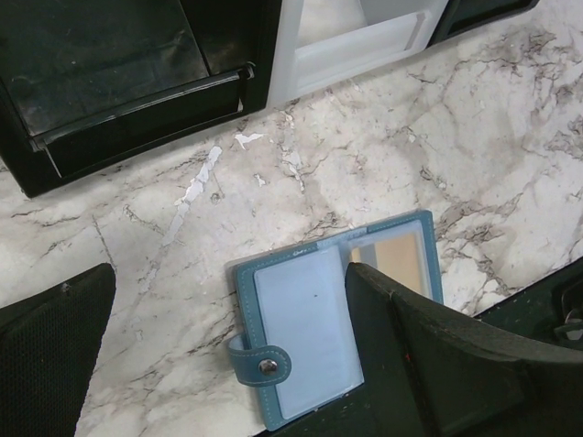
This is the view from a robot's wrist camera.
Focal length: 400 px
Check whether the holder @ (315, 318) sits less than 2.7 inches away from the jaw tips.
a) No
b) Yes
-> a
To center the gripper on the pocketed card @ (397, 258), go left or right?
a) left
b) right
-> b
Along the gripper's pointing direction, how far is the fingertip plane from the pocketed card @ (397, 258)?
a) 2.7 inches
b) 4.0 inches
c) 5.7 inches
d) 1.9 inches
-> a
